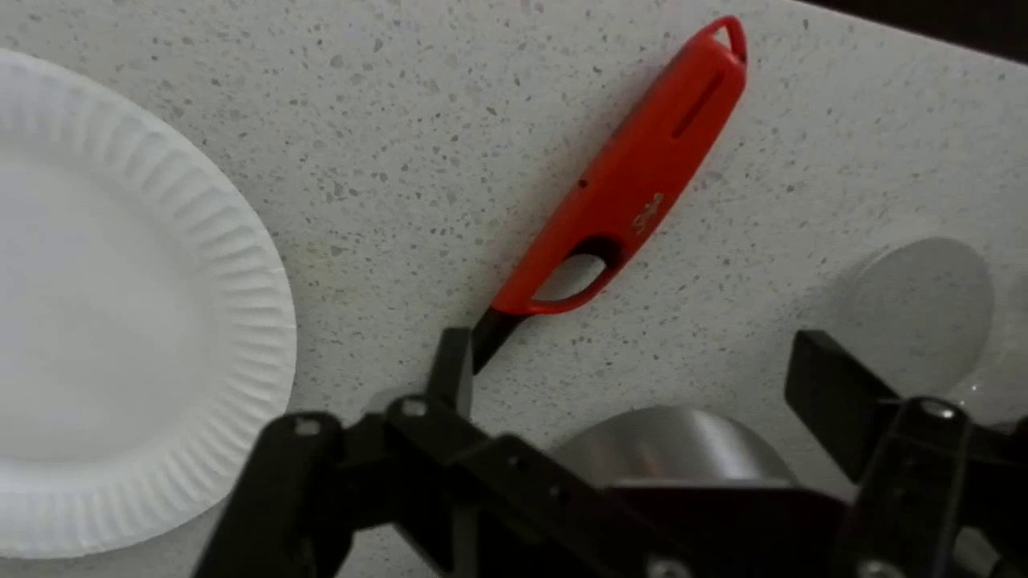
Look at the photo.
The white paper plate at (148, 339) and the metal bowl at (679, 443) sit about 249 mm from each other.
